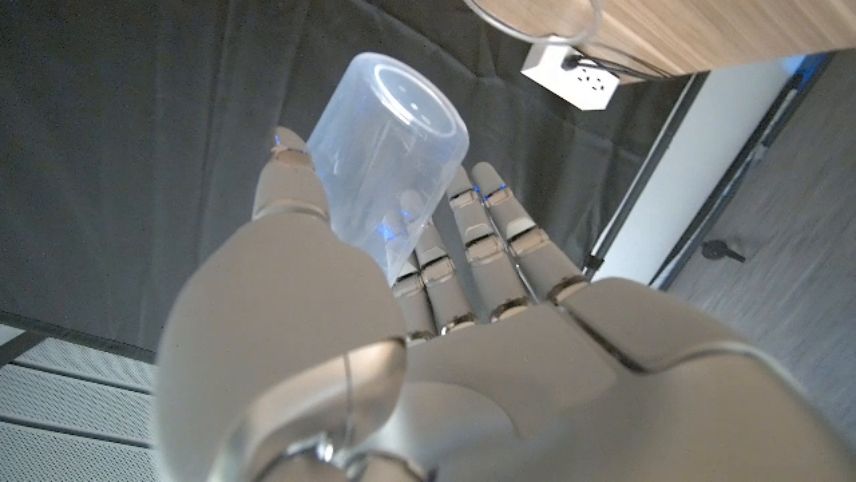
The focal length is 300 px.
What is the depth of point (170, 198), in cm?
55.2
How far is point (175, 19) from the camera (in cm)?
46.2
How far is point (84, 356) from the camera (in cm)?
112.0
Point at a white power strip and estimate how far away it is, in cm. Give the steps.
Pixel: (583, 86)
Edge pixels: (530, 50), (609, 99)
Size in the image = sqrt((609 - 530)**2 + (99 - 50)**2) = 93 px
Physical size ~ 15.4 cm
Depth = focal length * physical size / size in the image = 300 * 15.4 / 93 = 49.7 cm
